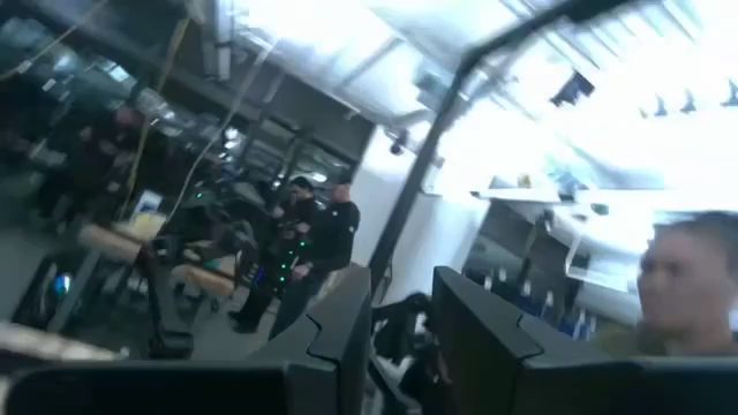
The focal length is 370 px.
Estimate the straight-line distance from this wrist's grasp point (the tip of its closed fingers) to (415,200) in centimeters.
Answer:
80.2

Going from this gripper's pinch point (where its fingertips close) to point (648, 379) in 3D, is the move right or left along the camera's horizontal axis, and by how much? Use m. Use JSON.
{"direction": "right", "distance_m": 0.016}

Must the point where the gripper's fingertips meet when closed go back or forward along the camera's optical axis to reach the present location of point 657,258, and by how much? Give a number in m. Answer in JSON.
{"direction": "forward", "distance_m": 0.630}

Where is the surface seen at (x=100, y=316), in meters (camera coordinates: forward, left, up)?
(2.516, 1.842, -0.718)

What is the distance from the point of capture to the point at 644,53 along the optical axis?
2.012 meters

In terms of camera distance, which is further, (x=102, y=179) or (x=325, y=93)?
(x=325, y=93)

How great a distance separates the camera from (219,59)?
3.723 m

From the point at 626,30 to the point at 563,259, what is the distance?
3940 mm

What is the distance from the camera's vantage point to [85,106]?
3.919 metres

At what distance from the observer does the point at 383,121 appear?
490.0 cm

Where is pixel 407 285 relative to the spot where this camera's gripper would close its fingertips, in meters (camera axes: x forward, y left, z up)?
(4.520, -0.438, -0.900)

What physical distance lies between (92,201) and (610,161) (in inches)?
201.86

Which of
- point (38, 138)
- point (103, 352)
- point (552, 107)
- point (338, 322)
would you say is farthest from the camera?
point (38, 138)

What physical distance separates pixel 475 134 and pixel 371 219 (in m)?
1.792

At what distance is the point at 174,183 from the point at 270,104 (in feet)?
4.749

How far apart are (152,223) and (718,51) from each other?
3.257 metres

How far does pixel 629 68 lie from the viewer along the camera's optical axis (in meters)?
2.147

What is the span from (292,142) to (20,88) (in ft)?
8.934

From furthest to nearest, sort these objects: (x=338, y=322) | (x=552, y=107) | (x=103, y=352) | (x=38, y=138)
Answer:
(x=38, y=138) → (x=552, y=107) → (x=103, y=352) → (x=338, y=322)

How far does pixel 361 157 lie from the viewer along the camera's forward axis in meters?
4.835

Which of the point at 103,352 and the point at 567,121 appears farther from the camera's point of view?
the point at 567,121

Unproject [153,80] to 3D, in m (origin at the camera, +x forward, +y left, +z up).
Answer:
(4.173, 2.452, 1.477)

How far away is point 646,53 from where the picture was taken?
6.564 feet

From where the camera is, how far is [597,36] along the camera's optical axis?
2.025 metres

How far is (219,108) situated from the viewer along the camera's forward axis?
14.407 feet

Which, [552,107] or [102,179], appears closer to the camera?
[552,107]

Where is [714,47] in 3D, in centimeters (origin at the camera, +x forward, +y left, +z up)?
(180.3, -167.1, 79.5)
